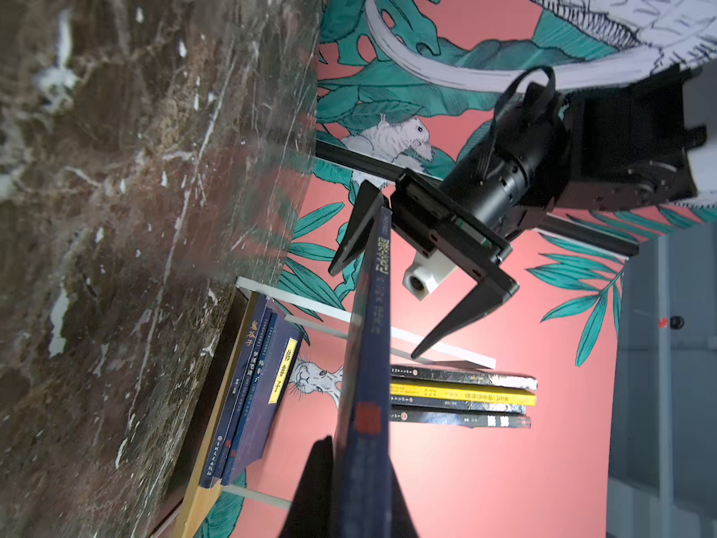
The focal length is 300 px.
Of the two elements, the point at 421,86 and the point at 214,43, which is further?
the point at 421,86

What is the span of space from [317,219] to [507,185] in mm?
597

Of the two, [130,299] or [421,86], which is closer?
[130,299]

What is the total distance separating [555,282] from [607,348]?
0.695 ft

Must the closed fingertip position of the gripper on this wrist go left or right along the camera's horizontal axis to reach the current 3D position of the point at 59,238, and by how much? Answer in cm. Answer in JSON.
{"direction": "left", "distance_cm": 12.1}

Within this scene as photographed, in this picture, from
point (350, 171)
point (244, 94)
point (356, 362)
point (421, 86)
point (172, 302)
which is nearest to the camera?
point (356, 362)

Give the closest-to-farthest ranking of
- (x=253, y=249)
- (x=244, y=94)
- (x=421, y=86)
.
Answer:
(x=244, y=94) < (x=253, y=249) < (x=421, y=86)

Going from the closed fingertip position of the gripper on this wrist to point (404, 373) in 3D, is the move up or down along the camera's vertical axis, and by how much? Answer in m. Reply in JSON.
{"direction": "down", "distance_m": 0.070}

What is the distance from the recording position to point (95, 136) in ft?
0.419

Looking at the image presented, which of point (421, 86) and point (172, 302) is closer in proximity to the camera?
point (172, 302)

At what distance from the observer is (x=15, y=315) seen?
110mm

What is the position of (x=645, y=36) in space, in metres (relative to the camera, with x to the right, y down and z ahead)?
(0.394, -0.300, 0.450)

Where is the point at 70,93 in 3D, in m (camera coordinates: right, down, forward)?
(-0.111, -0.064, 0.113)

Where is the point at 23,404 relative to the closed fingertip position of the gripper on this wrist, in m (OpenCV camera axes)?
(-0.141, 0.002, 0.030)

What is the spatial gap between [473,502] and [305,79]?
2.921ft

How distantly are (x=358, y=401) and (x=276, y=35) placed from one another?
35.9cm

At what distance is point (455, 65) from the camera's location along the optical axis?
0.550 m

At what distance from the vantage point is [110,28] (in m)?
0.123

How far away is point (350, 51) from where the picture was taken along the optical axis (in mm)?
571

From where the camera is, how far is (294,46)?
379 mm

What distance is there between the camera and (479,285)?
213 millimetres

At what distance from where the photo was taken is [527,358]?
808 mm

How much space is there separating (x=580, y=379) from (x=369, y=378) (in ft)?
3.208

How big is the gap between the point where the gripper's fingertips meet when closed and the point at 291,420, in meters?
0.650

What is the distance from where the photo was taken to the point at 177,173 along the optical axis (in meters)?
0.197

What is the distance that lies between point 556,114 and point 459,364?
287 millimetres

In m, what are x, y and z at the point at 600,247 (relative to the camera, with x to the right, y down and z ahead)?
(0.699, -0.056, 0.917)
